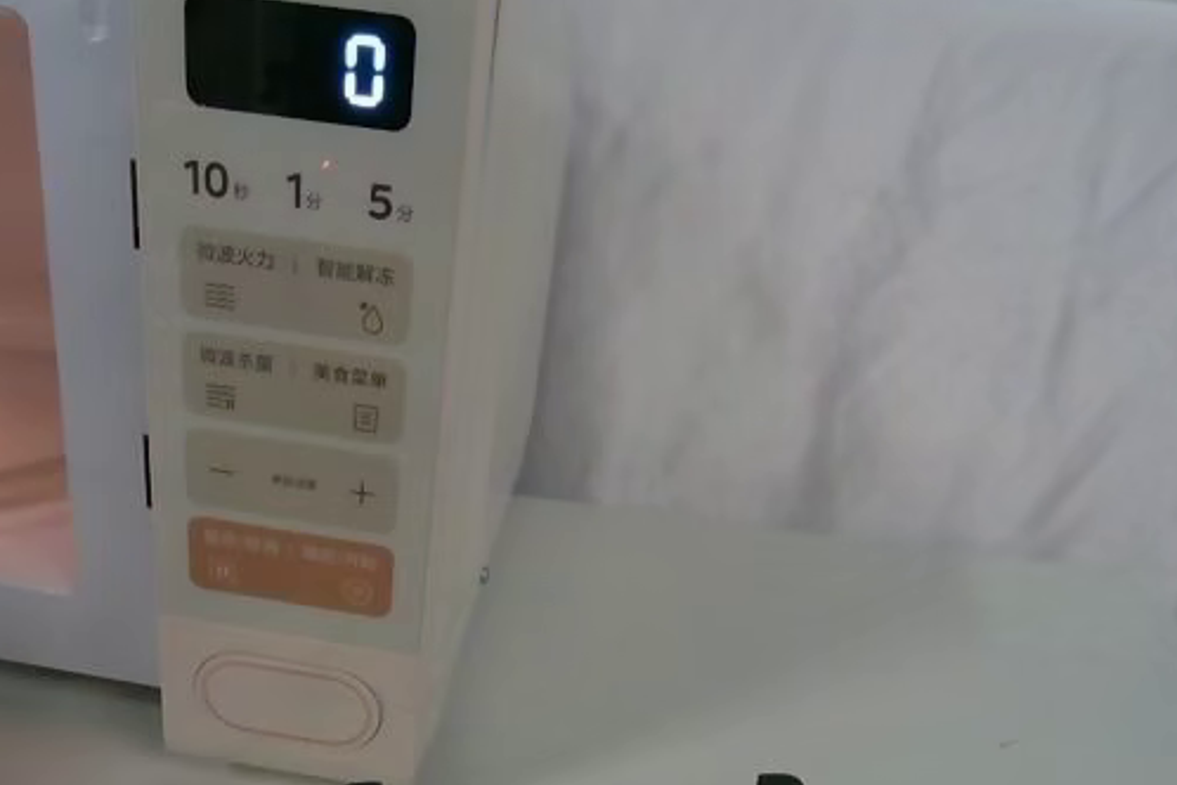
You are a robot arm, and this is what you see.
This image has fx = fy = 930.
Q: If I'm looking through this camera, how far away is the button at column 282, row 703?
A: 280 millimetres.
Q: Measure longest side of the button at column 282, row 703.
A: 57 millimetres.
